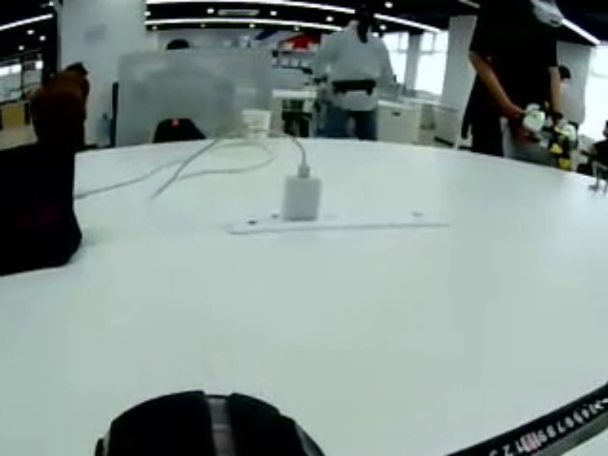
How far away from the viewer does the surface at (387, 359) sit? 27.2cm
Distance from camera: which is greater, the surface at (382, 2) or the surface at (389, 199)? The surface at (382, 2)
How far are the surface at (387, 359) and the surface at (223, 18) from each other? 679.8cm
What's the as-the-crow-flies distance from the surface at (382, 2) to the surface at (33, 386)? 722.1cm
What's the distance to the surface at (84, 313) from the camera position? 29.7cm
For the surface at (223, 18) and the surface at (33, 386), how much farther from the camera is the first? 567.9cm
